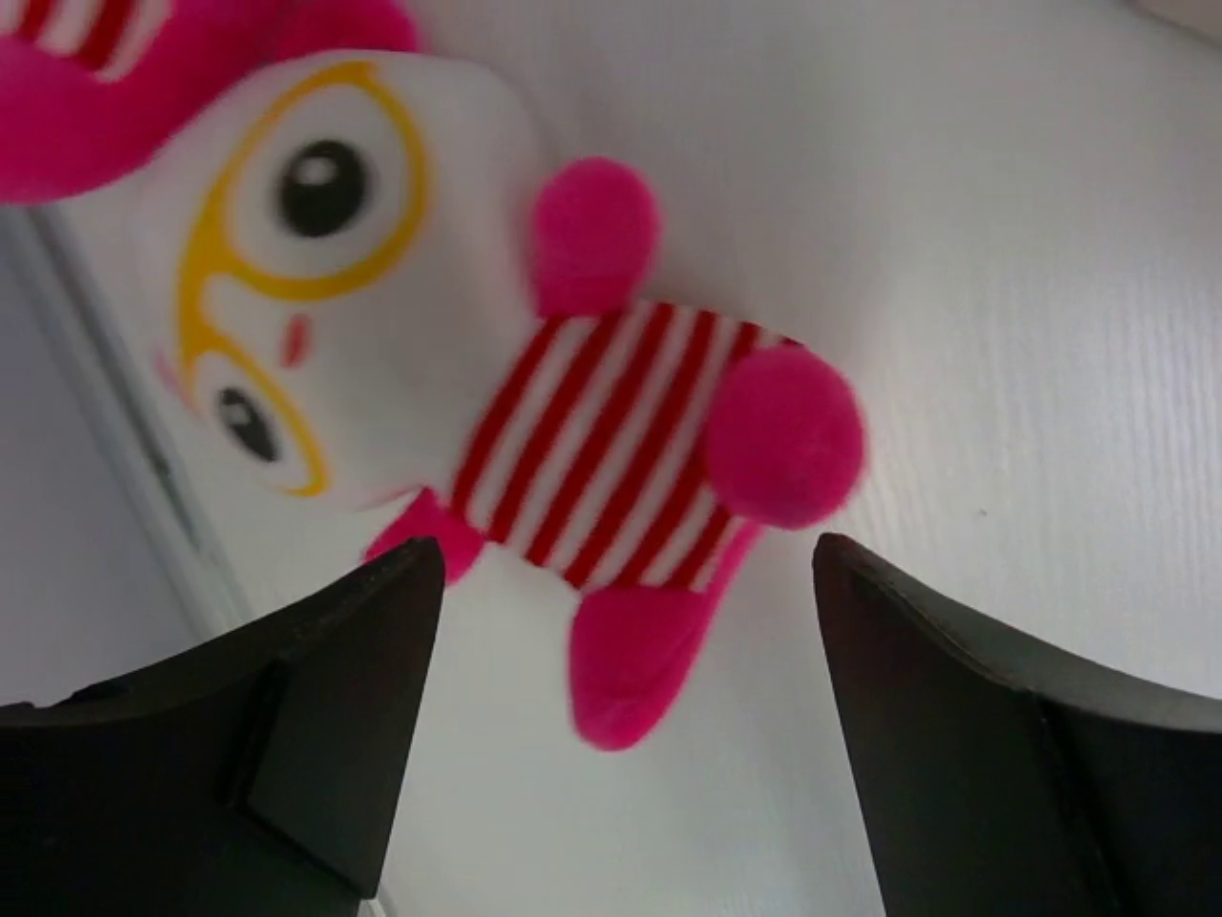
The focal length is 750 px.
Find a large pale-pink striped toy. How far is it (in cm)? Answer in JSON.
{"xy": [401, 310], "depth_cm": 16.7}
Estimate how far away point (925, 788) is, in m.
0.093
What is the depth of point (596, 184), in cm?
15.8
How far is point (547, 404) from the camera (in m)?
0.177
